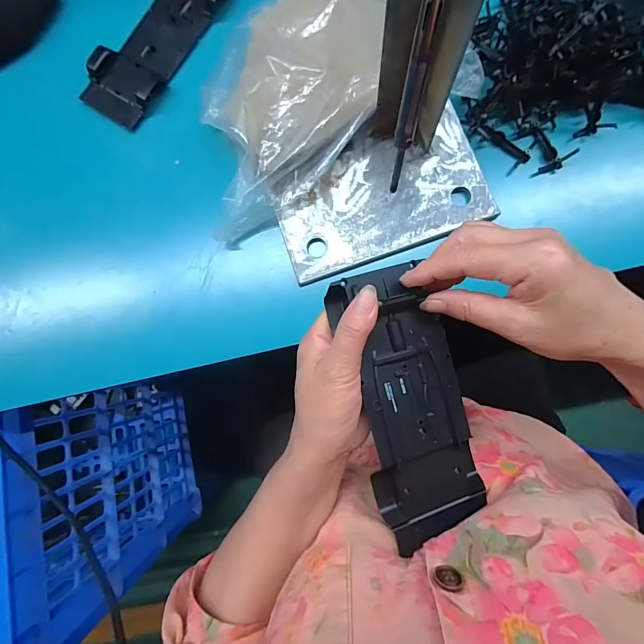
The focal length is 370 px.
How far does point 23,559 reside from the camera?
0.40 metres

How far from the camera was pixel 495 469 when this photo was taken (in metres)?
0.31

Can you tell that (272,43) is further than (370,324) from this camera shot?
Yes

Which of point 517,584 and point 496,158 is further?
point 496,158

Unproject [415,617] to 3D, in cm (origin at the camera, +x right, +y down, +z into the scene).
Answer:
(4.8, 14.9, 19.9)

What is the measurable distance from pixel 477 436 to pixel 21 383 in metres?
0.44

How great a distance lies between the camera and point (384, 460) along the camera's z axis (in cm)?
25.1

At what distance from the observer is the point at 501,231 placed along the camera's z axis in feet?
0.71

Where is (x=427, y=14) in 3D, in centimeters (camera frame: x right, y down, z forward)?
(5.4, -15.6, 17.7)

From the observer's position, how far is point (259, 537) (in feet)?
0.89

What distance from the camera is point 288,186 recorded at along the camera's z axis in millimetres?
338

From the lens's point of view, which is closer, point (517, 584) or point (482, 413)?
point (517, 584)

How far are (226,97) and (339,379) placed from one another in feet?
0.94

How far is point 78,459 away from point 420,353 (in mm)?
488

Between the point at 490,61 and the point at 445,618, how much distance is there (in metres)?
0.43

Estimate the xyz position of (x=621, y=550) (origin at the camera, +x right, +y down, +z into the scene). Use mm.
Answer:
(158, 119, 201)

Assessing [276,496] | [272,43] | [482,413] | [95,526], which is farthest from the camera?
[95,526]

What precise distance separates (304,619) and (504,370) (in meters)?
0.40

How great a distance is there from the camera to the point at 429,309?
0.798ft

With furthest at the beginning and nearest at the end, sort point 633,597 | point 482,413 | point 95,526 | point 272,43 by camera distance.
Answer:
point 95,526, point 482,413, point 272,43, point 633,597

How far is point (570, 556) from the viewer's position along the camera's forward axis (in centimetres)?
20.2

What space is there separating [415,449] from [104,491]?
0.49 metres

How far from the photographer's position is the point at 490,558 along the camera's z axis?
0.21 meters
